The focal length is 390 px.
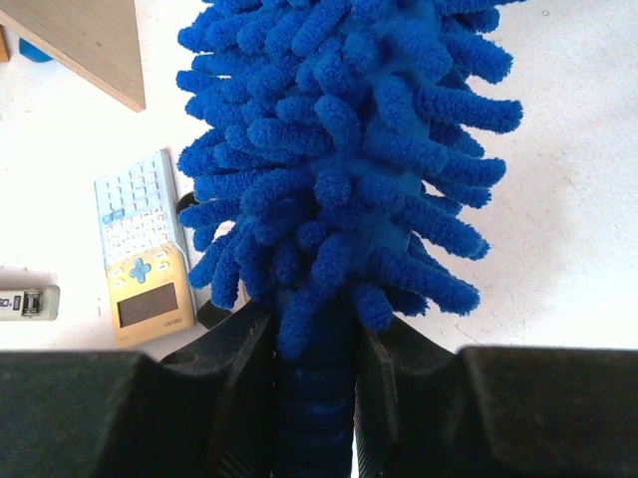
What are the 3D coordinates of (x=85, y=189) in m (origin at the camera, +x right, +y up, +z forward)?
(-0.234, 0.049, 0.387)

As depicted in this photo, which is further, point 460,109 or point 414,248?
point 414,248

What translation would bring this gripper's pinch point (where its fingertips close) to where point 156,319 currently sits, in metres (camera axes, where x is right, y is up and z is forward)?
(-0.132, -0.048, 0.169)

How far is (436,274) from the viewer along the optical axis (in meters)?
0.093

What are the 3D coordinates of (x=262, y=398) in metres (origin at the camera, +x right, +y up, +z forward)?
(-0.013, -0.036, 0.089)

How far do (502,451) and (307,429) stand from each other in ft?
0.259

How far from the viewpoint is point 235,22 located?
10.5 cm

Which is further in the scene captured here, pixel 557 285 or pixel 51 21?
pixel 51 21

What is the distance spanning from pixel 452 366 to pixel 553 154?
0.895 feet

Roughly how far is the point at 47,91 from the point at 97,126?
0.318ft

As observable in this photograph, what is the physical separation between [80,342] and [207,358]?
0.352 metres

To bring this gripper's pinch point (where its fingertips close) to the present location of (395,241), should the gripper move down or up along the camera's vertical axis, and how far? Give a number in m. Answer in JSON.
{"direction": "up", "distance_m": 0.017}

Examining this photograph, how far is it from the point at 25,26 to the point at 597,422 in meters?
0.369

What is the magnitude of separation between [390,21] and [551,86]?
0.768 ft

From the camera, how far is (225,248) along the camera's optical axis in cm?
11.4

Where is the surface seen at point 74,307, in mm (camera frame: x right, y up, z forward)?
(-231, -65, 365)

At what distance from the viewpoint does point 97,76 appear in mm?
329

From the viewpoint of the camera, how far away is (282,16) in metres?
0.100

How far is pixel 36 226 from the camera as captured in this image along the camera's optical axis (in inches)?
15.73

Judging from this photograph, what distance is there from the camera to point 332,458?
10.5 centimetres

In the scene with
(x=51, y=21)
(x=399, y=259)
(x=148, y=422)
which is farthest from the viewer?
(x=51, y=21)

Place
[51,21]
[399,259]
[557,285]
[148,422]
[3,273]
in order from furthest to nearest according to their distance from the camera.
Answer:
[3,273]
[51,21]
[557,285]
[399,259]
[148,422]

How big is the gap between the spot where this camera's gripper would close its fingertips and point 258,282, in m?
0.045

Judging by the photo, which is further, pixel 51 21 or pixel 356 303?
pixel 51 21

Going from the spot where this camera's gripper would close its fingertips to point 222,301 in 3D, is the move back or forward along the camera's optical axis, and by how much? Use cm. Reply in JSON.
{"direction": "back", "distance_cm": 3.7}

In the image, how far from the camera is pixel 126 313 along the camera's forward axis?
0.328m

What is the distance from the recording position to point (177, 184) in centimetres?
35.2
